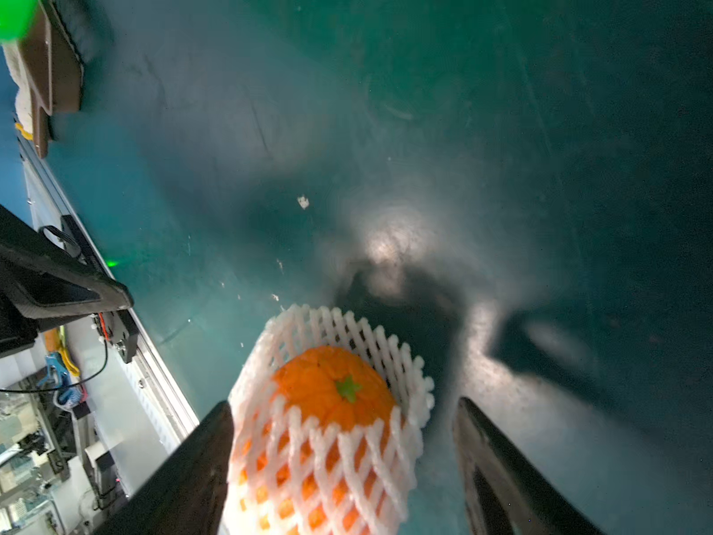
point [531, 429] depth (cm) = 11
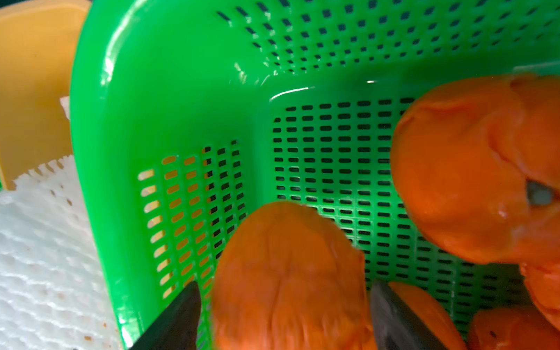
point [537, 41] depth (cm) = 10
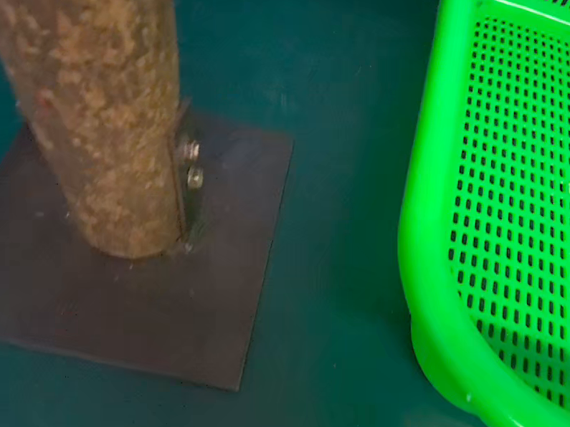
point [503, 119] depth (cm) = 31
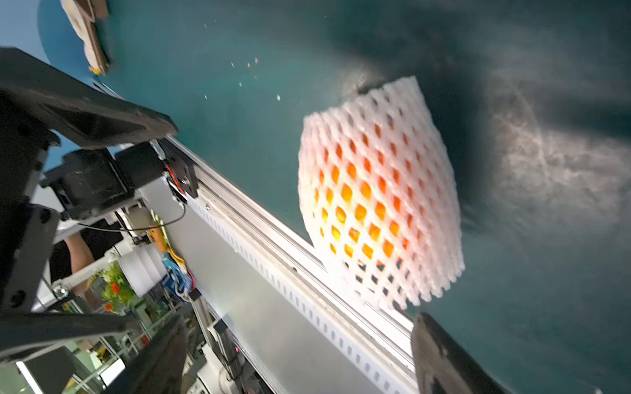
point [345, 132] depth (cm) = 12
